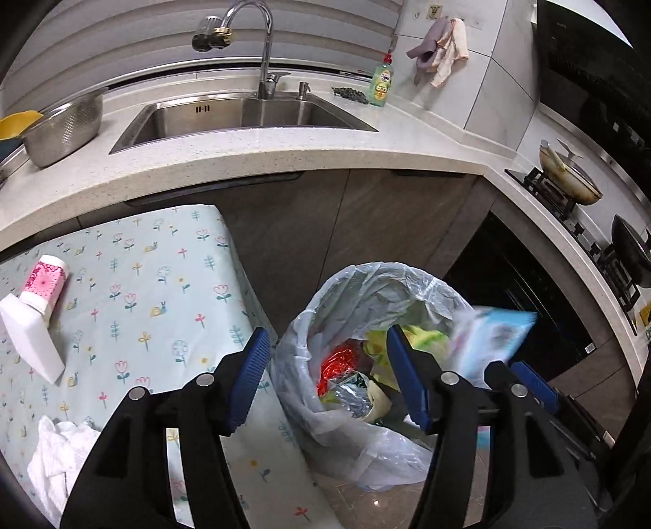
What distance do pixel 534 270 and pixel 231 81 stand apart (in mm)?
1144

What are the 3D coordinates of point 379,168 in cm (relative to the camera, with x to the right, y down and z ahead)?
(10.4, -18.9, 46.0)

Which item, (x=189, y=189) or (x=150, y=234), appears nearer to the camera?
(x=150, y=234)

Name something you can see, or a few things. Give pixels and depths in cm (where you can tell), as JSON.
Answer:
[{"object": "stove", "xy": [551, 195]}, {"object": "floral tablecloth table", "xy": [162, 285], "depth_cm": 23.1}, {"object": "yellow-green packet", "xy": [423, 337]}, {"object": "pink-capped bottle", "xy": [44, 280]}, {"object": "steel colander", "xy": [65, 126]}, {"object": "white sponge block", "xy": [29, 333]}]

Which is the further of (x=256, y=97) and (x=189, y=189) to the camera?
(x=256, y=97)

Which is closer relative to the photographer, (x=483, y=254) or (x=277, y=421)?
(x=277, y=421)

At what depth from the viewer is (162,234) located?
279mm

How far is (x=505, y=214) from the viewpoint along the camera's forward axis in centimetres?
62.5

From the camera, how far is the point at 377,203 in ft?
1.846

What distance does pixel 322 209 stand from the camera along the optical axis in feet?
1.652

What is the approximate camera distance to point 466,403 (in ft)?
0.203

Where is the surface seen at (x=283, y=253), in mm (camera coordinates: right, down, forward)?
(-94, -23, 546)

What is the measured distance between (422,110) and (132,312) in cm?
102.8

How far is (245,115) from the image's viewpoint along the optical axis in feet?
2.212

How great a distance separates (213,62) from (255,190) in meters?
0.652

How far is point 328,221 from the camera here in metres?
0.538

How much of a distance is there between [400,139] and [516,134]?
843mm

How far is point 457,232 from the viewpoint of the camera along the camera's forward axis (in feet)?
2.677
